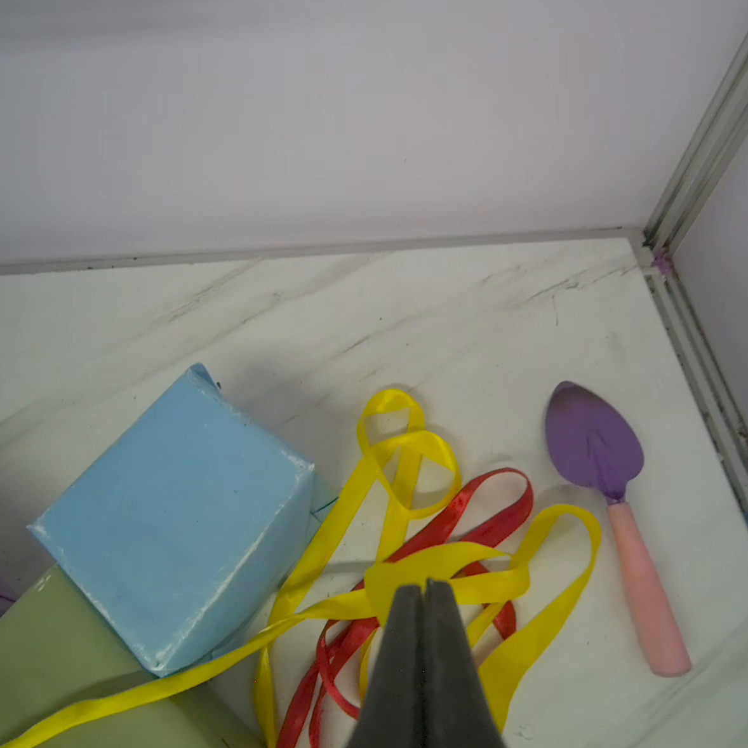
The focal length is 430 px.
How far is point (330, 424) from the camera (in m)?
0.38
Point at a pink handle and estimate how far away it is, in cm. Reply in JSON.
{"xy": [657, 628], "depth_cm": 28.3}
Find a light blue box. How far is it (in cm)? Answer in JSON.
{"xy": [174, 530], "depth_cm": 26.4}
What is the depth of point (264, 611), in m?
0.31
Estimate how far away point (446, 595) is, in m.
0.09
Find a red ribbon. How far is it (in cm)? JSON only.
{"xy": [335, 652], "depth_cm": 28.7}
